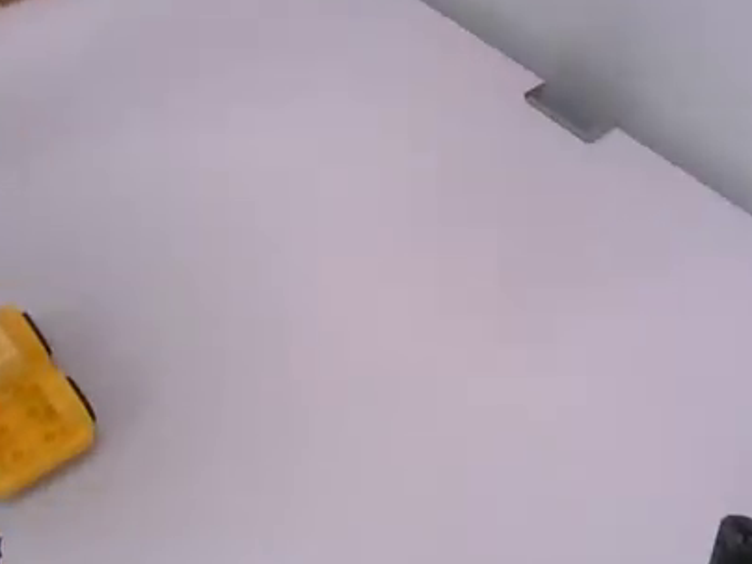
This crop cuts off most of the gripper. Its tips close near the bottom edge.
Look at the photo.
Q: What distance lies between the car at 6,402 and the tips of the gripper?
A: about 297 millimetres
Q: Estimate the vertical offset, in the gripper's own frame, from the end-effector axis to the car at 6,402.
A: 122 millimetres down
